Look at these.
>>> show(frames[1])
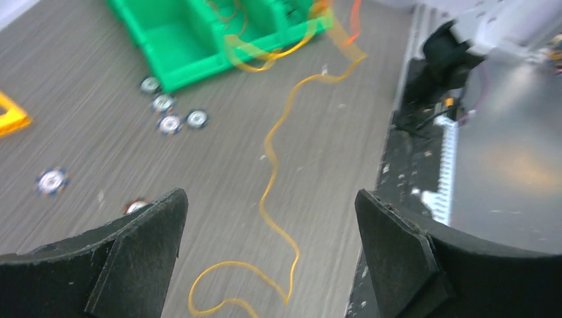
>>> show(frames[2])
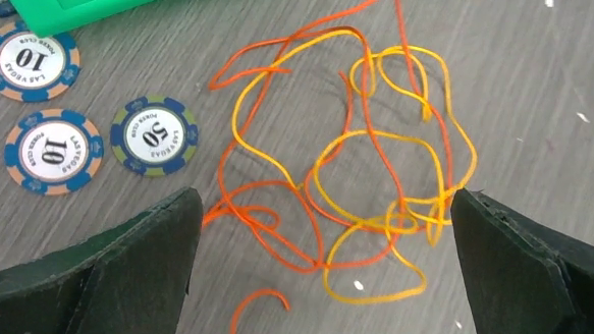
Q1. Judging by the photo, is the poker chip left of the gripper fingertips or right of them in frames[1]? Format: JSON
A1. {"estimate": "left"}

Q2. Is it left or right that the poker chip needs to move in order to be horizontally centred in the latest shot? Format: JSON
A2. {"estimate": "right"}

